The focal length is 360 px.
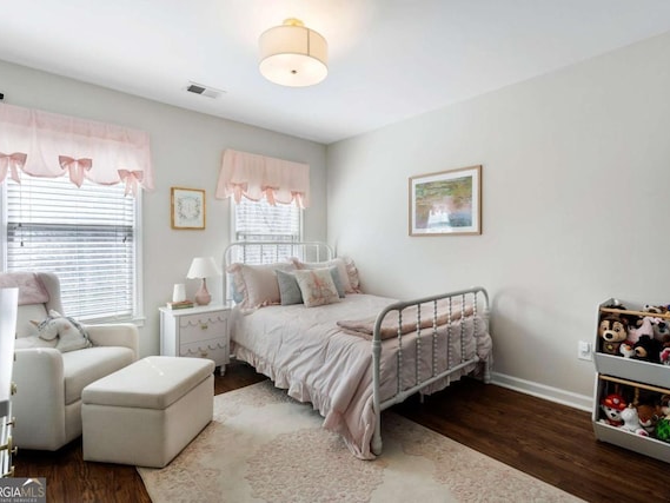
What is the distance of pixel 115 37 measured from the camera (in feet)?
7.70

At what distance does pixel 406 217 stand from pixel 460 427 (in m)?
2.04

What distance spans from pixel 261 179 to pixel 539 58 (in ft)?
9.05

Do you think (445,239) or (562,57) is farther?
(445,239)

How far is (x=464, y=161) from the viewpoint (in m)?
3.23

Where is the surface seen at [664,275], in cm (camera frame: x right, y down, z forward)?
(208, 15, 220)

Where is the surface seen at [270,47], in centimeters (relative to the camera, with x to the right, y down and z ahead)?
(-35, -111, 197)

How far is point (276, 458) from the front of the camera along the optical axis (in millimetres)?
2023

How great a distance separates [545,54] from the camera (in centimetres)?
244

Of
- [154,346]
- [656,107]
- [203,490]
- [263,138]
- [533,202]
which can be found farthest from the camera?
[263,138]

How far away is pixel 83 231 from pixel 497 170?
349 cm

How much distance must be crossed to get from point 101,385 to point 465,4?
114 inches

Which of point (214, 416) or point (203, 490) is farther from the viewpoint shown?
point (214, 416)

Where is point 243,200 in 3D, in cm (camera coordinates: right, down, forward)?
(-100, -56, 399)

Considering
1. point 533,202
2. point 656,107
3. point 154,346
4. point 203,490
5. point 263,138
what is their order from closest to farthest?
point 203,490
point 656,107
point 533,202
point 154,346
point 263,138

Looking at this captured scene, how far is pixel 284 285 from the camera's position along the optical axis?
11.0 ft

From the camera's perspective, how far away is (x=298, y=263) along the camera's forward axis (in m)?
3.73

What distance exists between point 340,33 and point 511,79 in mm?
1493

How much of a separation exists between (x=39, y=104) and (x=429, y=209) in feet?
10.8

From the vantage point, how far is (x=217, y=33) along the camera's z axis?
2.28 m

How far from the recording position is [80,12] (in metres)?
2.11

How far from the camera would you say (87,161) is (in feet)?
9.62

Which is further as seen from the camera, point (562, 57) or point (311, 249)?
point (311, 249)
